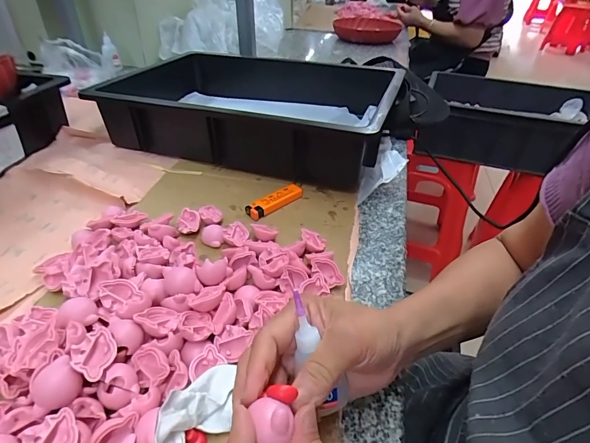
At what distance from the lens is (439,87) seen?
1.439 m

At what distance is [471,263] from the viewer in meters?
0.360

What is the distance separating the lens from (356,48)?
1.299 metres

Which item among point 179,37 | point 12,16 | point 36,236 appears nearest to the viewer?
point 36,236

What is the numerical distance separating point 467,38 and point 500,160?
2.353 ft

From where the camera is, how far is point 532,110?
1.364 meters

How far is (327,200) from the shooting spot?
1.641ft

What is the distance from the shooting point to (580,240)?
21.7 cm

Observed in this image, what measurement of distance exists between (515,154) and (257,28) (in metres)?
0.888

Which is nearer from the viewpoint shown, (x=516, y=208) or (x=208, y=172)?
(x=208, y=172)

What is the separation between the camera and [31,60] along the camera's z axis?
3.138ft

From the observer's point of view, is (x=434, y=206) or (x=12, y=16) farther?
(x=434, y=206)

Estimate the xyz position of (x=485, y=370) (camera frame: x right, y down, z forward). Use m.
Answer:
(0.127, 0.099, 0.245)

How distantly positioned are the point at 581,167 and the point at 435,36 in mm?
1744

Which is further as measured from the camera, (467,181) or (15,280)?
(467,181)

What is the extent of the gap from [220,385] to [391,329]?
129mm

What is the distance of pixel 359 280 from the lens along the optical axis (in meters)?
0.390

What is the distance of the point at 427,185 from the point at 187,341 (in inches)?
60.13

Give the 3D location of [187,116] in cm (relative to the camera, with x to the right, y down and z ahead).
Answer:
(-15.1, -14.7, 51.6)

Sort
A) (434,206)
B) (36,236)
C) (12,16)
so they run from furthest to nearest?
(434,206)
(12,16)
(36,236)

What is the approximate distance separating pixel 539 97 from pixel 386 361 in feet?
4.899

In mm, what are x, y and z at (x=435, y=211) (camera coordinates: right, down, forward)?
(693, -49, 1821)

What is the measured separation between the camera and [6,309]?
1.115ft
